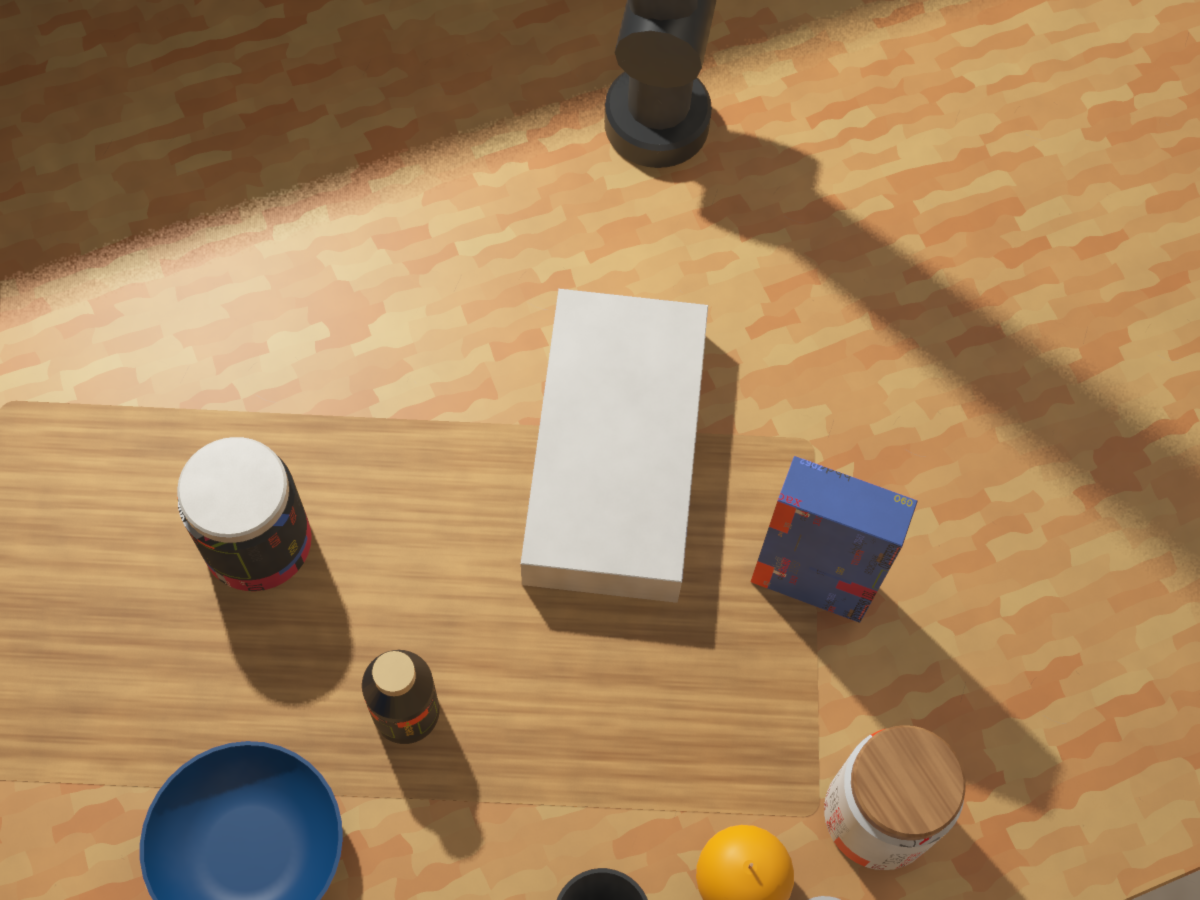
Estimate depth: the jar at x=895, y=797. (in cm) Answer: 115 cm
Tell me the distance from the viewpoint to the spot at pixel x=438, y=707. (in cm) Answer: 128 cm
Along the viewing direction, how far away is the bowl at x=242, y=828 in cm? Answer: 124 cm
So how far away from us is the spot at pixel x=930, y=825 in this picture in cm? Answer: 114 cm
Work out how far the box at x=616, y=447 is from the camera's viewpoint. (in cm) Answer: 133 cm
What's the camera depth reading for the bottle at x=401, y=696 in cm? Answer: 120 cm
